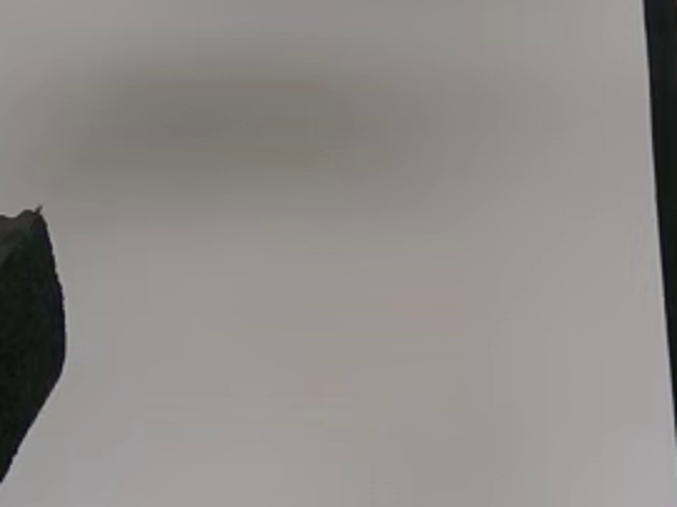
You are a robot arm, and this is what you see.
What's the distance to point (76, 243) from the camera position? In centimeters, please. 48.1 cm
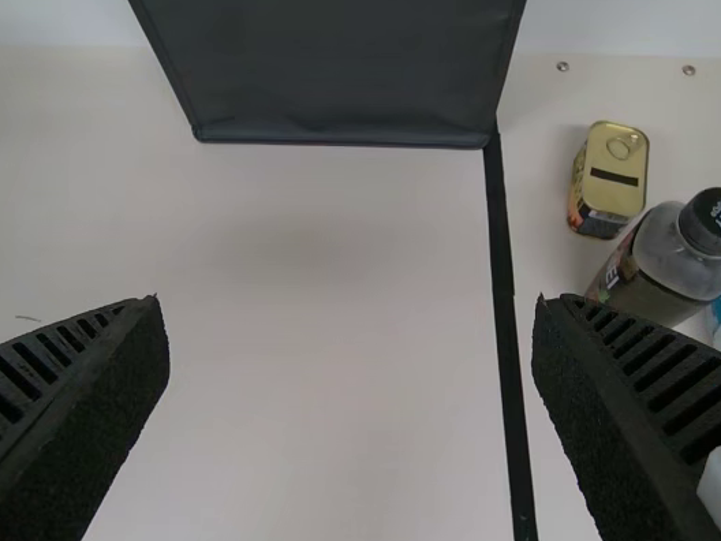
What's the distance to the small tin at (609, 175) from the camera position? In centimeters, please. 46.1 cm
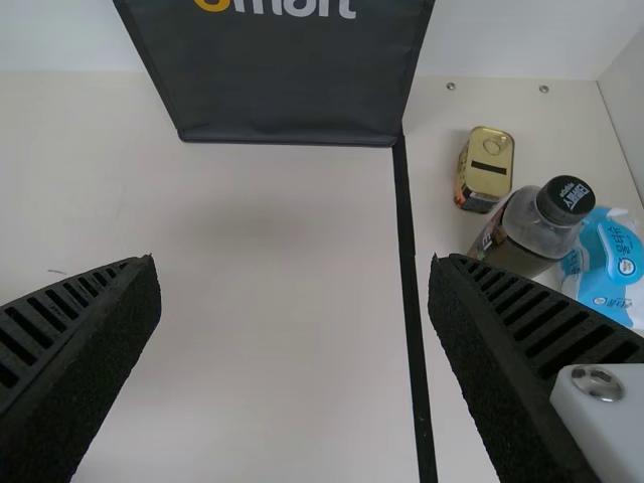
What's the distance to the blue-white pouch at (609, 264) from the camera position? In centimeters, please. 40.3 cm
